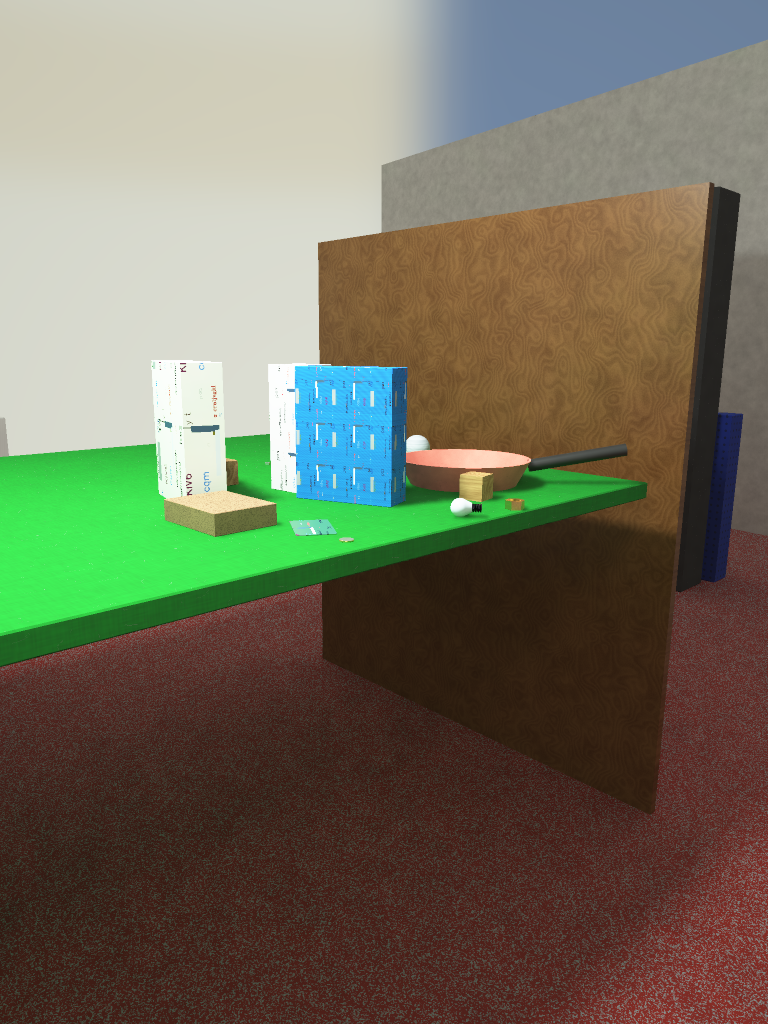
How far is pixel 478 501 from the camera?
1.181 m

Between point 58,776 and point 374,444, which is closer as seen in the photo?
point 374,444

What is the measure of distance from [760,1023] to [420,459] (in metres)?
1.037

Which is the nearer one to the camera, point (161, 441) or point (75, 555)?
point (75, 555)

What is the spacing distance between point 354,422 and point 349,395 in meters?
0.041

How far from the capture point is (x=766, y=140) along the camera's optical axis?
3788 mm

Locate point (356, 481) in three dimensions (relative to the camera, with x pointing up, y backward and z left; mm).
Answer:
(47, -1147, 42)

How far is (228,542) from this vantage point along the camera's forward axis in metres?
0.922

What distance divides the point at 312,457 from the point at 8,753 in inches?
48.59

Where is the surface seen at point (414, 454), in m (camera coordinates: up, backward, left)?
(0.109, -1.415, -0.058)

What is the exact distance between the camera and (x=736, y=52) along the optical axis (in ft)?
12.648

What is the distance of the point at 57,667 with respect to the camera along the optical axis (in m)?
2.308

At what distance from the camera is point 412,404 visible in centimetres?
193.8

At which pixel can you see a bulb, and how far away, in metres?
(464,507), 1.057 metres

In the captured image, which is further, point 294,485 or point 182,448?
point 294,485

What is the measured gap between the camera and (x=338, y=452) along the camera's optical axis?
1151mm

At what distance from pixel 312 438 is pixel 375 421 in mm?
113

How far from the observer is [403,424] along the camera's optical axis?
1.145 m
